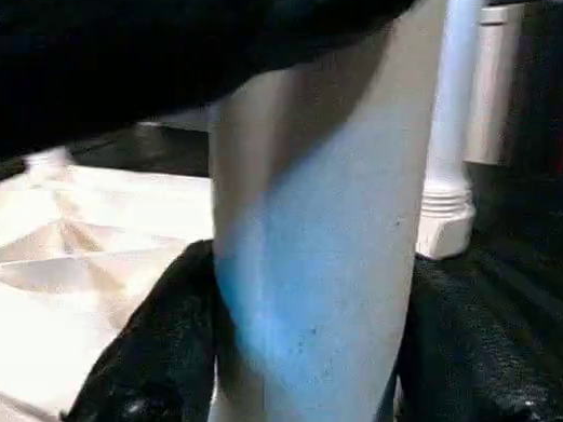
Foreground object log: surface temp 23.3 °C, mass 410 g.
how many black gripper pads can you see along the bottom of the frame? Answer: There are two.
Estimate depth: the leg at x=305, y=269. Answer: Maybe 0.07 metres.
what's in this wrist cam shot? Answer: A close-up of a pale cylinder with a bluish tint, with a white ringed post standing behind it.
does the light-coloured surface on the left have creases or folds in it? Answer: Yes, it does.
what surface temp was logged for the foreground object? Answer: It was logged at 23.3 °C.
Compute the depth of point x=286, y=118 in camera coordinates. Answer: Point x=286, y=118 sits about 0.07 metres away.
What's the distance between point x=268, y=164 and point x=285, y=271? Answer: About 0.02 metres.
